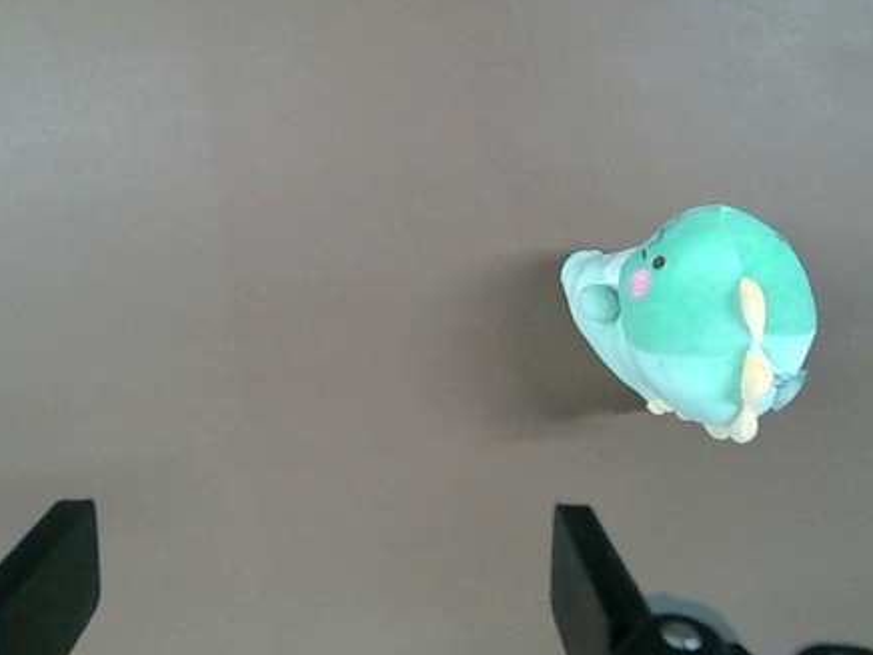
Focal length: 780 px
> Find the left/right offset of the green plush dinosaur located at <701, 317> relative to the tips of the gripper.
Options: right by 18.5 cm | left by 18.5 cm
right by 18.5 cm
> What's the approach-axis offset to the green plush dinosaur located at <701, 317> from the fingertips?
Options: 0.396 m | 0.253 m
0.253 m
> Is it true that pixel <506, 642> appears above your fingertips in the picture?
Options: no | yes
no
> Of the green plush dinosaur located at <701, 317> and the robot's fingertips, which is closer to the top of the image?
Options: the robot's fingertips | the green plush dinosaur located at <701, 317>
the green plush dinosaur located at <701, 317>
